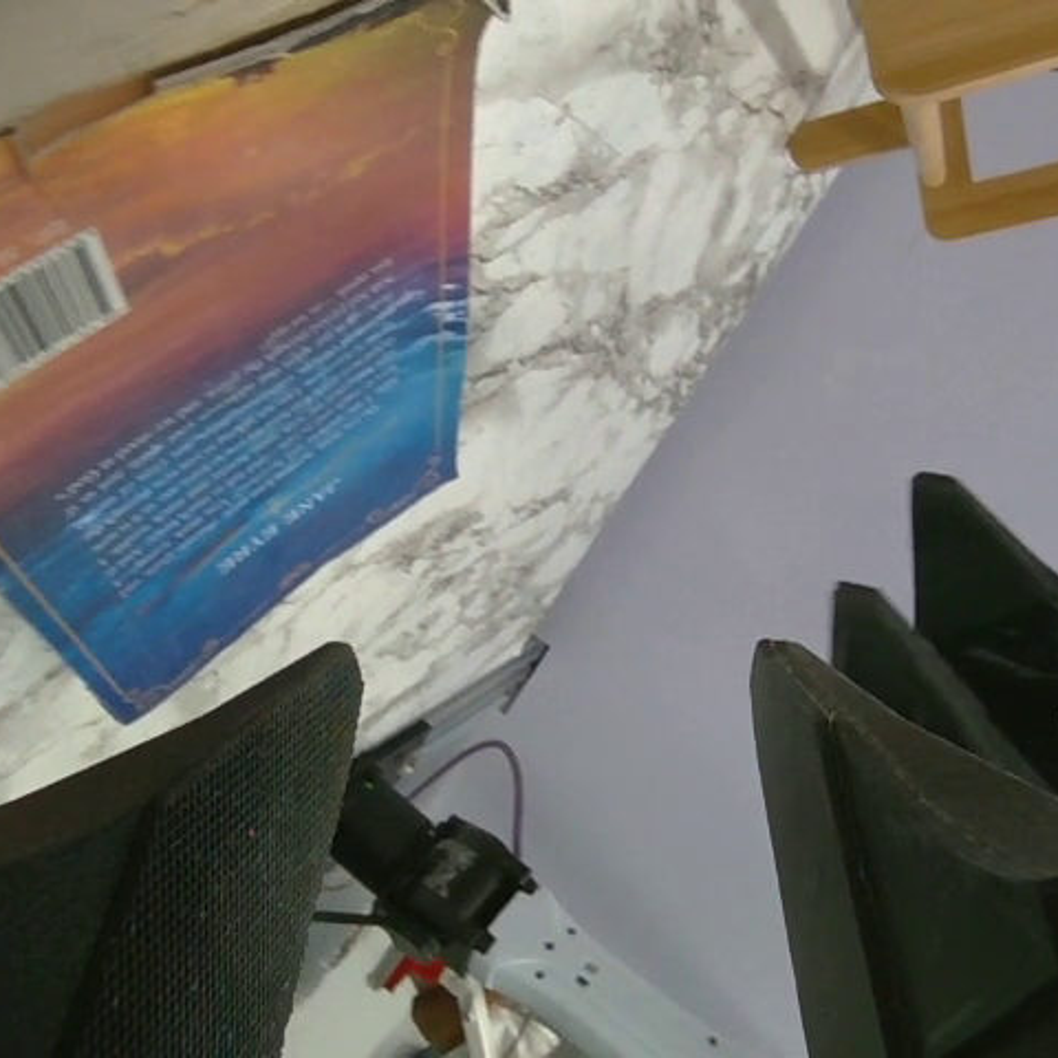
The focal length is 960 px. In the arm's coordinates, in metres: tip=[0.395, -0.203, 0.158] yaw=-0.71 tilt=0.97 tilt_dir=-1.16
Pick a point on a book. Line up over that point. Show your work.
Book: at (120, 320)
Where the gripper would land: (45, 275)
Error right in the image: about 0.005 m
Error up in the image: about -0.021 m
Image right, in the arm's axes = (cos(yaw), sin(yaw)) = (cos(-0.71), sin(-0.71)) = (0.758, -0.652)
Image up, in the arm's axes = (-sin(yaw), cos(yaw)) = (0.652, 0.758)
Move = error right * image right + error up * image up = 0.005 * (0.758, -0.652) + (-0.021) * (0.652, 0.758) = (-0.010, -0.019) m
Goal = tip + move = (0.395, -0.203) + (-0.010, -0.019) = (0.385, -0.222) m
Length of the move = sqrt((-0.010)^2 + (-0.019)^2) = 0.021 m
Lined up to begin with (within 0.02 m)? 0.021 >= 0.02, so no
